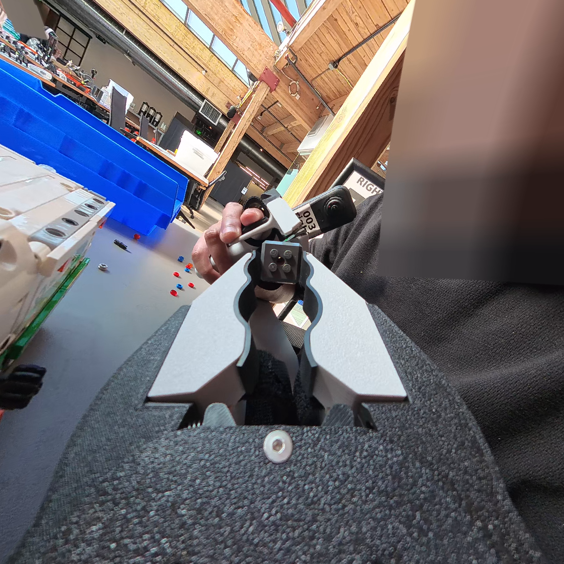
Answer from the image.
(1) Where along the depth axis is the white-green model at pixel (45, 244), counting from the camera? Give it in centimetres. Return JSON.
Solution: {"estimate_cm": 8.8}
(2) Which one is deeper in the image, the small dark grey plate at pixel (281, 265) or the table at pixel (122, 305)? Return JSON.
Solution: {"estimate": "table"}
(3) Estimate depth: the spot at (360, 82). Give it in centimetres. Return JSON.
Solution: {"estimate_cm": 82.9}
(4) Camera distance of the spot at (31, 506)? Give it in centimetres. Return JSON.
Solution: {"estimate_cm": 9.3}
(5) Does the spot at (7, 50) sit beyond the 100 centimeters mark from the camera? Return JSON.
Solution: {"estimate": true}
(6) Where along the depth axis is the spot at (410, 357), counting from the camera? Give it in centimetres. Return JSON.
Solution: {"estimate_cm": 7.4}
